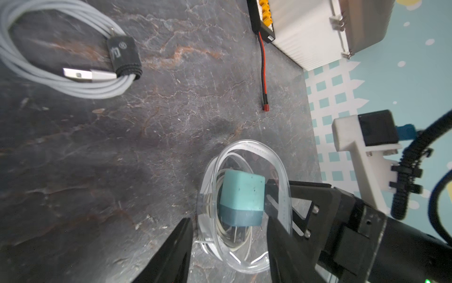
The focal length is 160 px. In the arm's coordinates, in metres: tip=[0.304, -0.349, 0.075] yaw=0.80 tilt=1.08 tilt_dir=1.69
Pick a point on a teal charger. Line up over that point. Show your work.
Teal charger: pixel (240, 193)
Spot straight below the gripper: (172, 215)
Error right in the picture ≈ 0.045 m
Error up in the picture ≈ 0.016 m
Picture right, in the arm's axes = (cos(yaw), sin(yaw)) = (cos(0.80), sin(0.80)) = (0.697, 0.717)
Picture up, in the arm's axes = (-sin(yaw), cos(yaw)) = (-0.717, 0.697)
Move = error right · picture right + error up · picture up = 0.045 · (0.697, 0.717) + 0.016 · (-0.717, 0.697) = (0.020, 0.043) m
Goal = tip + move = (0.304, -0.349) + (0.020, 0.043) = (0.324, -0.306) m
Length of the move = √(0.020² + 0.043²) = 0.047 m
Lined up before moving (within 0.02 m)? 0.047 ≥ 0.02, so no
